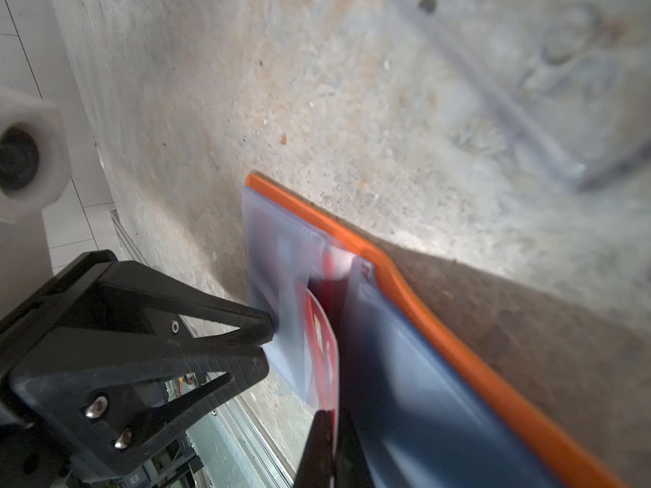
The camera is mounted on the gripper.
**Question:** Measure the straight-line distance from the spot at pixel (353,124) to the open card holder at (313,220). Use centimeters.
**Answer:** 3.4 cm

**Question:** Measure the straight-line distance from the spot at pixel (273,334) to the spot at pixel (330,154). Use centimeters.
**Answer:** 9.2 cm

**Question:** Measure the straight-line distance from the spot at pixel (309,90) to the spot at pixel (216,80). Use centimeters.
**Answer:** 6.4 cm

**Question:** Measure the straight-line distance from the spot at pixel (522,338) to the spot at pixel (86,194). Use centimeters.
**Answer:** 67.4 cm

